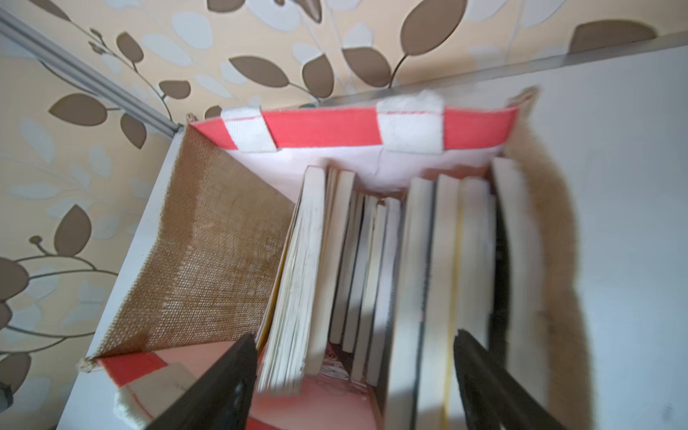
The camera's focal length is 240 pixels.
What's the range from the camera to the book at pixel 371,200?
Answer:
0.228 meters
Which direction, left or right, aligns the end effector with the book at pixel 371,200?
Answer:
right
